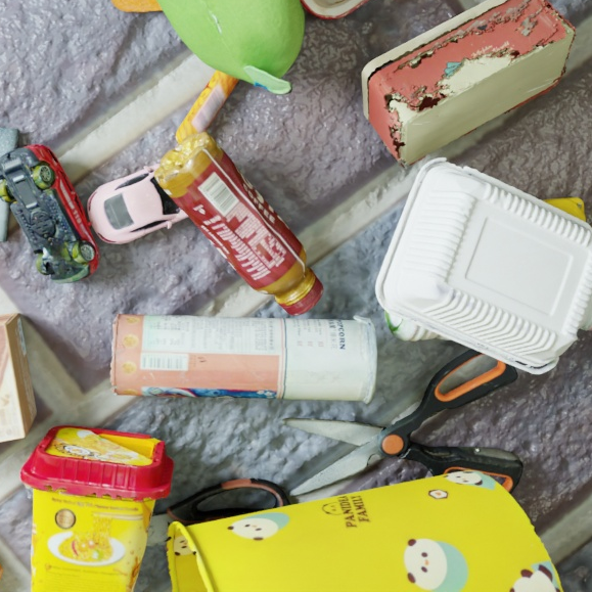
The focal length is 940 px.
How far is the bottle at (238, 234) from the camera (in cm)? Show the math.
Edges: (172, 149), (313, 306)
True size parallel to the image plane ≈ 17.5 cm
Size in the image = √((313 − 172)² + (306 − 149)²) = 211 px
Distance = focal length × true size / size in the image = 940 × 17.5 / 211 = 78.0 cm
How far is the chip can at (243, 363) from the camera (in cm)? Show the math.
Edges: (112, 356), (376, 360)
True size parallel to the image plane ≈ 22.0 cm
Size in the image = √((376 − 112)² + (360 − 356)²) = 264 px
Distance = focal length × true size / size in the image = 940 × 22.0 / 264 = 78.3 cm
